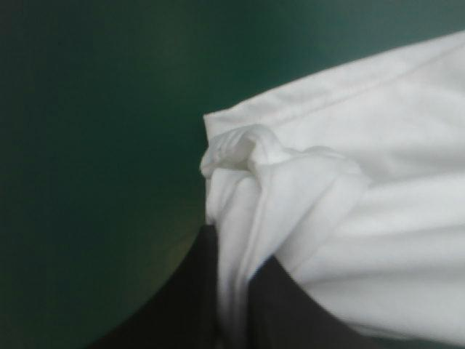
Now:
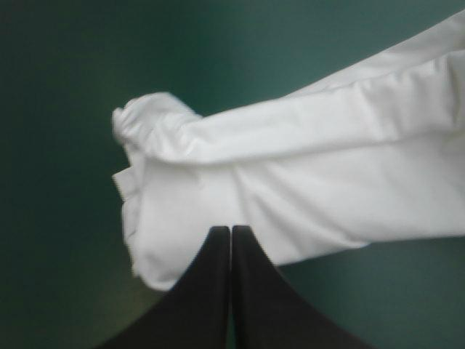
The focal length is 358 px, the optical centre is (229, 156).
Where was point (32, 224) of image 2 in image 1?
[99, 184]
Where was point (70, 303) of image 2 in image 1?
[145, 286]
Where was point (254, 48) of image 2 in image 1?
out of view
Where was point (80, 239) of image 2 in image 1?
[158, 207]
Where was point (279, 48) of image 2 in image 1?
out of view
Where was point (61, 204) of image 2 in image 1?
[134, 161]
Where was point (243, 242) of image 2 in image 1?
on the gripper
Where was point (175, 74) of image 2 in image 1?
out of view
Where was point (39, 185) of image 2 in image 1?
[107, 136]
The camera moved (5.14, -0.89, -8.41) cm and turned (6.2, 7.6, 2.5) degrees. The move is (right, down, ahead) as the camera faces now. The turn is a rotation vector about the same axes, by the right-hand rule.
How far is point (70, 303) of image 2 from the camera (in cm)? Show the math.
Match in image 1: (145, 286)
Lens distortion: small
Without the rotation = (145, 286) rotated by (-6.2, -7.6, -2.5) degrees = (95, 344)
Shift in y = 344 - 303 = 41 px
Pixels from centre = 344 - 156 = 188 px
Depth = (focal length * move down - pixels from centre * move ahead) / shift = (358 * (-0.89) - 188 * (-8.41)) / 41 = (-318.62 - (-1581.08)) / 41 = 1262.46 / 41 = 30.8 cm
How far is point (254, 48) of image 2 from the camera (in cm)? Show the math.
Match in image 1: out of view, so can't triangulate
Estimated depth ~ 30.8 cm
